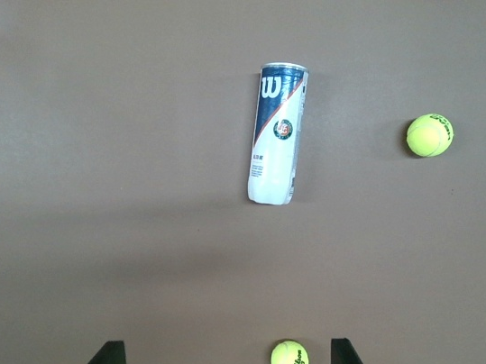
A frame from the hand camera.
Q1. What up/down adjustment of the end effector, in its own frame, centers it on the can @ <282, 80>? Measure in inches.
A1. Up 8.7 in

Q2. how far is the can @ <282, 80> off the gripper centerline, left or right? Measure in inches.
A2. Right 2.4 in

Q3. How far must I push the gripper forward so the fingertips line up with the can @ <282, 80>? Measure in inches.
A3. 15.0 in

